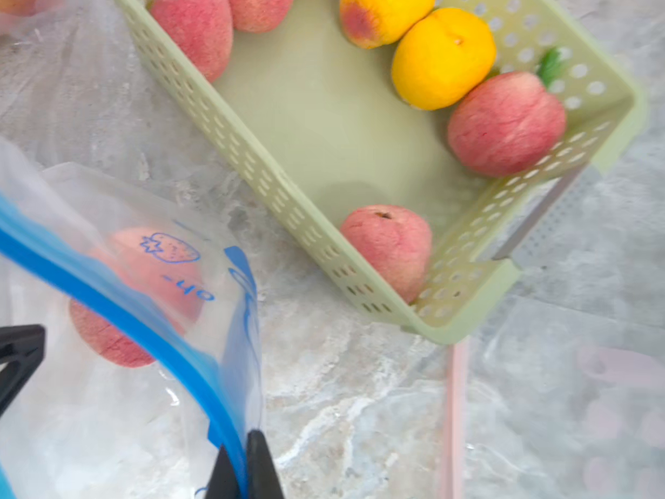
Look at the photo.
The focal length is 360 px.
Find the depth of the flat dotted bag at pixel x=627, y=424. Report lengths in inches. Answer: 13.3
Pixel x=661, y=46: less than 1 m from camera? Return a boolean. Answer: true
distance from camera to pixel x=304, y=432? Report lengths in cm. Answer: 25.9
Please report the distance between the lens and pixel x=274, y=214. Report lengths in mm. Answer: 281
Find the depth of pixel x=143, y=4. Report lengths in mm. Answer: 228
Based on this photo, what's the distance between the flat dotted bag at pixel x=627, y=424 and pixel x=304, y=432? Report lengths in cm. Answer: 24.9
